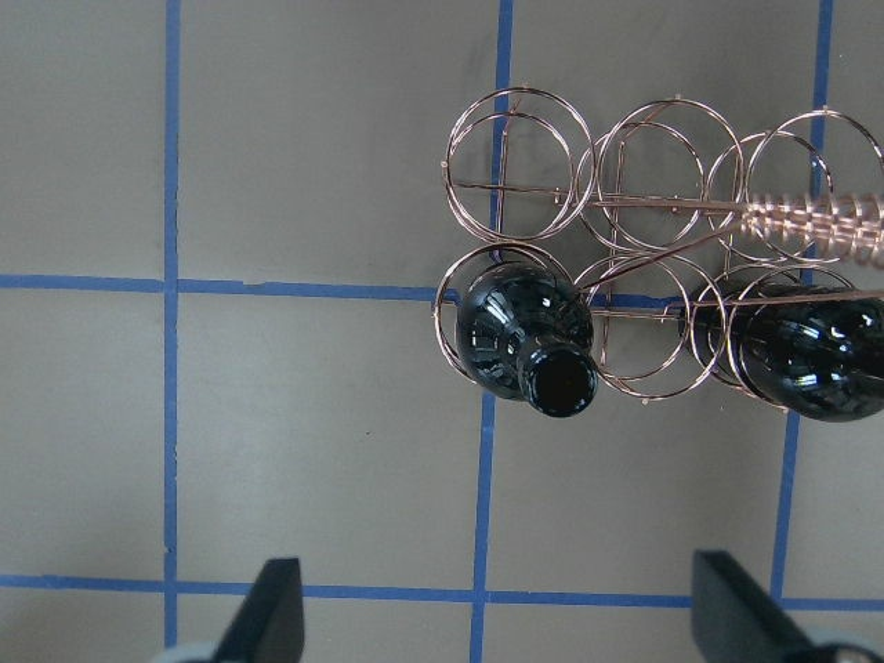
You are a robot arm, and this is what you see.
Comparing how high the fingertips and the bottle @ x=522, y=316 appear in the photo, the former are lower.
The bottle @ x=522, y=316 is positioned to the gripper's right.
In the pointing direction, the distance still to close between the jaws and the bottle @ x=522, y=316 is 159 mm.
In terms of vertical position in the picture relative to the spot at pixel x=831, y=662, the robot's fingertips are further up.
